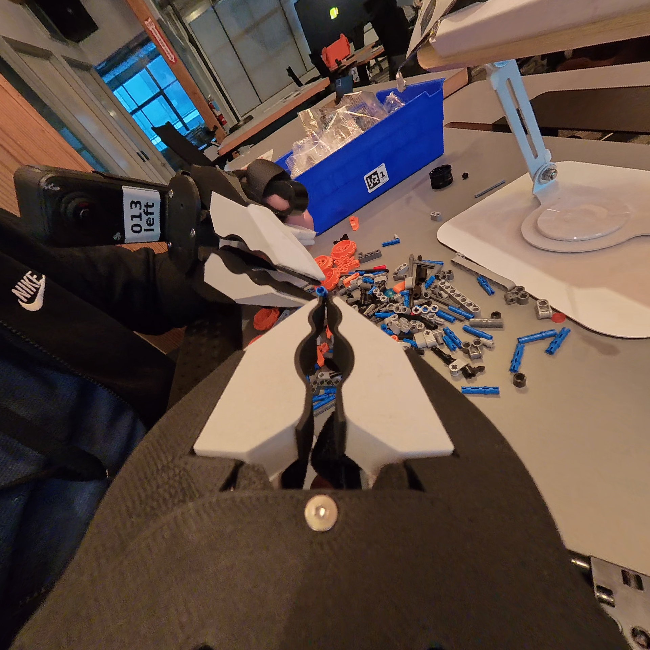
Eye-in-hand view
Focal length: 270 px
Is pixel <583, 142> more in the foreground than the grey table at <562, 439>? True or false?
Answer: false
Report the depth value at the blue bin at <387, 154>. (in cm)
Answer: 43.9 cm
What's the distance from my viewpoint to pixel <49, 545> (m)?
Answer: 0.204 m
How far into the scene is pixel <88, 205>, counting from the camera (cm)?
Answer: 17.0 cm
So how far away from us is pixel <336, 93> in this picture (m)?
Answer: 1.288 m
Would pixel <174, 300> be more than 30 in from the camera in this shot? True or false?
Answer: false
